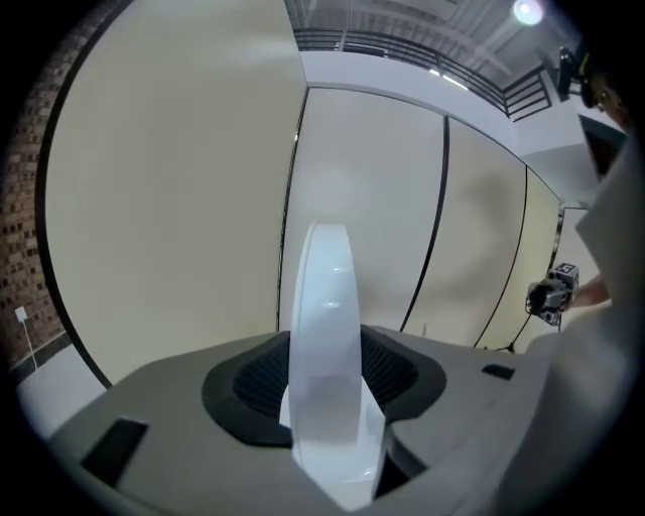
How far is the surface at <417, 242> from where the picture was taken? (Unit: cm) The surface at <417, 242> is at a depth of 81.7 cm.
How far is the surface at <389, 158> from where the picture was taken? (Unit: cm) The surface at <389, 158> is at a depth of 72.7 cm.
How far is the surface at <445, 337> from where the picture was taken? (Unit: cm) The surface at <445, 337> is at a depth of 95.3 cm.
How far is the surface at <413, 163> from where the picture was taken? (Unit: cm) The surface at <413, 163> is at a depth of 71.7 cm.
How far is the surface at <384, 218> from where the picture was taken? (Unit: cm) The surface at <384, 218> is at a depth of 80.5 cm.
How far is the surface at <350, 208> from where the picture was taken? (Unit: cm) The surface at <350, 208> is at a depth of 80.9 cm.
